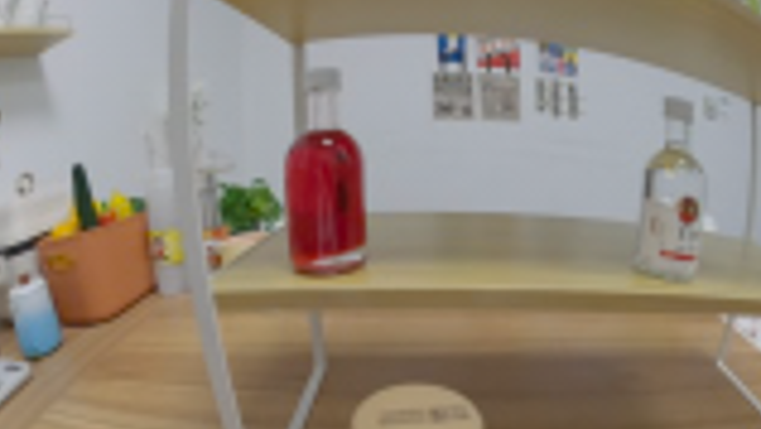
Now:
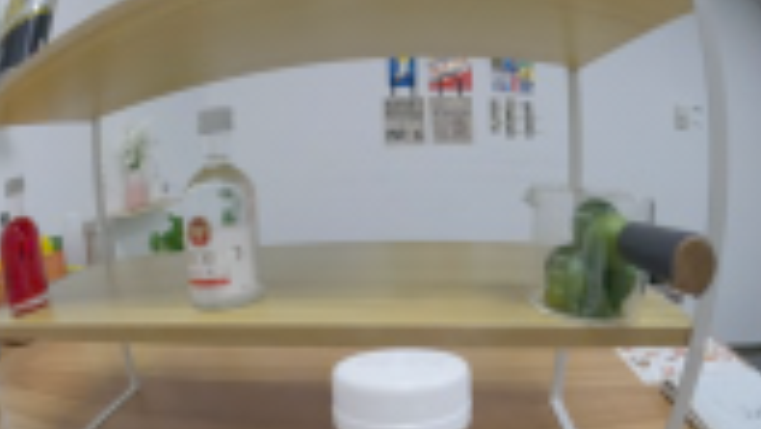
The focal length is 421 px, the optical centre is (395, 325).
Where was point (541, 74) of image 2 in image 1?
[584, 59]
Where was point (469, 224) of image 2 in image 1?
[515, 199]
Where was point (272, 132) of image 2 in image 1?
hidden
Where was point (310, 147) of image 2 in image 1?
[357, 117]
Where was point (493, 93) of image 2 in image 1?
[540, 74]
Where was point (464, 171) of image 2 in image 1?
[512, 147]
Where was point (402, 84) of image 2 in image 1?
[451, 59]
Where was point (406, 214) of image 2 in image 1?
[454, 188]
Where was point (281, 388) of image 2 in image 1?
[499, 359]
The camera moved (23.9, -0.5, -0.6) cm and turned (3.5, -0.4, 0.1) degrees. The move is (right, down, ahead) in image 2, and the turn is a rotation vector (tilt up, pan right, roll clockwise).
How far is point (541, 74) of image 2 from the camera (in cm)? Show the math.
Same point in image 1: (584, 59)
Lens distortion: too large to triangulate
Estimated depth ≈ 165.9 cm
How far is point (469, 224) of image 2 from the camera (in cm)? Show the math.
Same point in image 1: (515, 199)
Lens distortion: too large to triangulate
Estimated depth ≈ 195.6 cm
